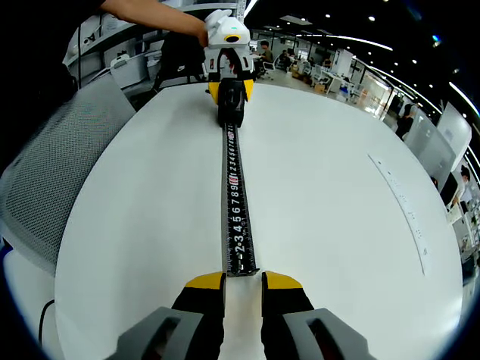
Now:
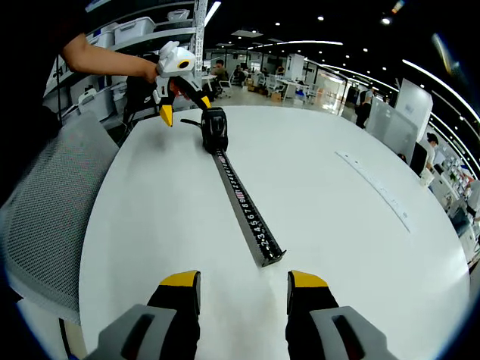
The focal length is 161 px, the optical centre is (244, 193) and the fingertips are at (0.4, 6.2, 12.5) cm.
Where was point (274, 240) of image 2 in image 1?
[252, 248]
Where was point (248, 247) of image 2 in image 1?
[221, 246]
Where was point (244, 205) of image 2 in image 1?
[233, 193]
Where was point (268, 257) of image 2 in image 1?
[237, 268]
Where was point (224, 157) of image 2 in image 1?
[234, 133]
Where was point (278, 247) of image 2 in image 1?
[253, 259]
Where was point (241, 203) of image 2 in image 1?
[230, 190]
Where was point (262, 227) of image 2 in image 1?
[244, 227]
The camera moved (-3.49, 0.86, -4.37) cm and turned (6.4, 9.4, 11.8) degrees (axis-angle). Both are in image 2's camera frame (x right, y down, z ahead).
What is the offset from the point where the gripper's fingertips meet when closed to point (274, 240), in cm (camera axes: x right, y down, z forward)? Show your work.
Same point in image 1: (252, 248)
Lens distortion: small
Without the rotation = (252, 248) rotated by (-6.4, -9.4, -11.8) degrees = (239, 269)
Shift in x = 239 − 274 = -35 px
Pixels from centre = 239 − 244 = -5 px
Depth = (focal length × move right − pixels from centre × move ahead) ÷ shift = (161 × (-3.49) − (-5) × (-4.37)) ÷ (-35) = (-561.89 − 21.85) ÷ (-35) = -583.74 ÷ (-35) = 16.7 cm
Right of the camera ≈ 3.2 cm
Down from the camera ≈ 5.1 cm
Offset = (right, down, depth) − fingertips = (3.2, 5.1, 16.7) − (0.4, 6.2, 12.5) = (2.8, -1.1, 4.2) cm
Is that point where the fingertips would close? no
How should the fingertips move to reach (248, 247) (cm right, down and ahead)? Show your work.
Same point in image 1: (221, 246)
Lens distortion: small
Without the rotation = (221, 246) rotated by (-6.4, -9.4, -11.8) degrees = (206, 276)
Shift in x = 206 − 248 = -42 px
Pixels from centre = 206 − 244 = -38 px
Depth = (focal length × move right − pixels from centre × move ahead) ÷ shift = (161 × (-3.49) − (-38) × (-4.37)) ÷ (-42) = (-561.89 − 166.06) ÷ (-42) = -727.95 ÷ (-42) = 17.3 cm
Right of the camera ≈ 0.5 cm
Down from the camera ≈ 6.1 cm
Offset = (right, down, depth) − fingertips = (0.5, 6.1, 17.3) − (0.4, 6.2, 12.5) = (0.1, -0.1, 4.8) cm
Is that point where the fingertips would close? no
